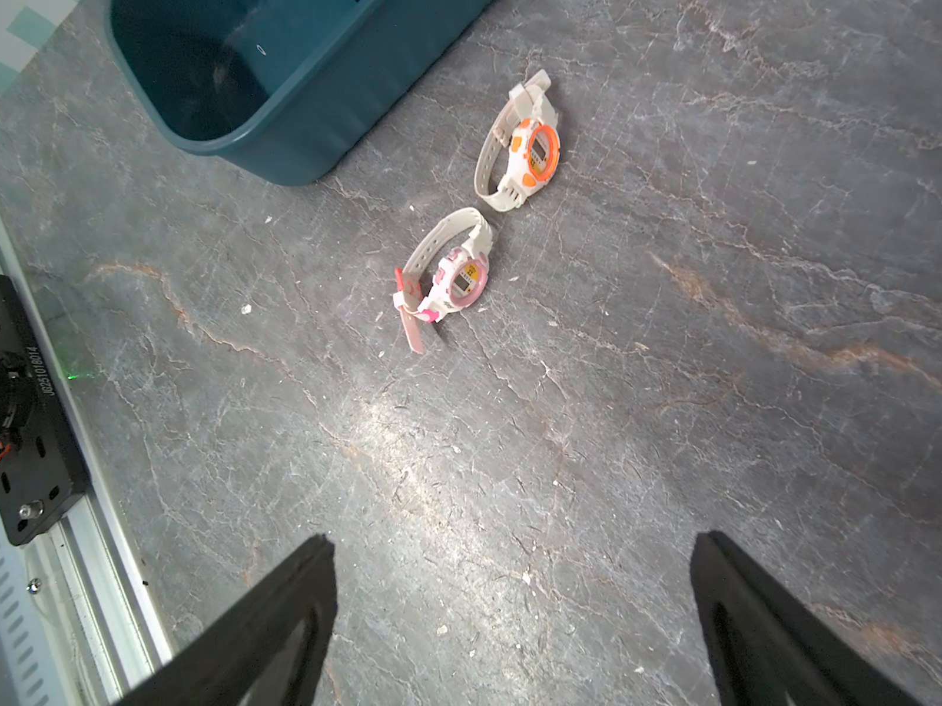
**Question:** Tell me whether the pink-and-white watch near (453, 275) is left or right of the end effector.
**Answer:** left

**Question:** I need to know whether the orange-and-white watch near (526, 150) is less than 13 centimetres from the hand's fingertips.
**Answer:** no

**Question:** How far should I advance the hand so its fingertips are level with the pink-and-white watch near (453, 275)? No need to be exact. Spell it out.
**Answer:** thirteen centimetres

